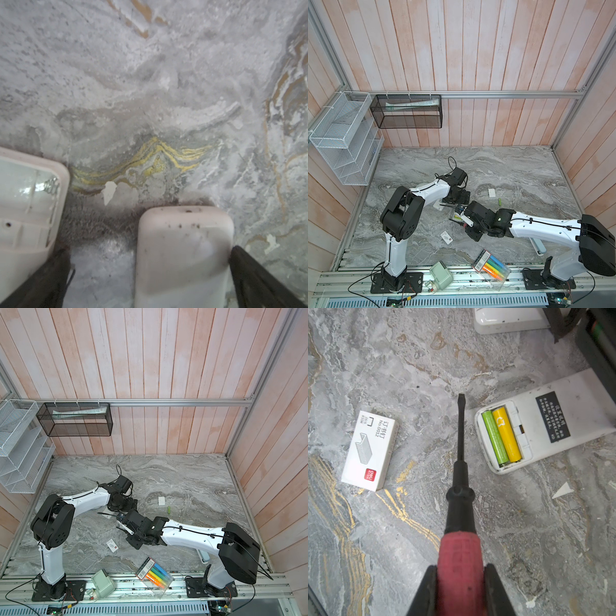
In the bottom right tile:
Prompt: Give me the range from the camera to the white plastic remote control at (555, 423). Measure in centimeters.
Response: 16.6 centimeters

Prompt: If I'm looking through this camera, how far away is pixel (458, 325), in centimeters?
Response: 18.7 centimeters

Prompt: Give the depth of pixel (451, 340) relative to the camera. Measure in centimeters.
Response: 18.6 centimeters

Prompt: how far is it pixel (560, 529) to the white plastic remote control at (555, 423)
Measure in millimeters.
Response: 86 millimeters

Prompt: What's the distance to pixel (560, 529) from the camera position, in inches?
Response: 6.9 inches

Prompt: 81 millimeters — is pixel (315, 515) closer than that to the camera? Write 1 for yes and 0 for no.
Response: 0

